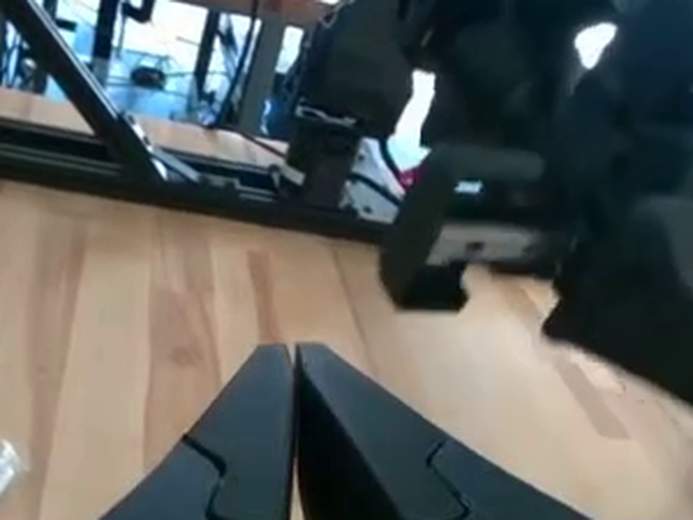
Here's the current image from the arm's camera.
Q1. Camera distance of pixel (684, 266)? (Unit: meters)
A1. 0.231 meters, roughly.

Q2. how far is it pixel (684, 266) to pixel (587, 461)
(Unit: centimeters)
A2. Straight line: 26.6 centimeters.

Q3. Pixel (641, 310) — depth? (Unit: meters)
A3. Somewhere near 0.240 meters.

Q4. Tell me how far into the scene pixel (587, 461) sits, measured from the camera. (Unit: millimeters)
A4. 466 millimeters from the camera.

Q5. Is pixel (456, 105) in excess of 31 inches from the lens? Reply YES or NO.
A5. NO

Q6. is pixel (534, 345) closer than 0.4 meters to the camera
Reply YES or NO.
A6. NO

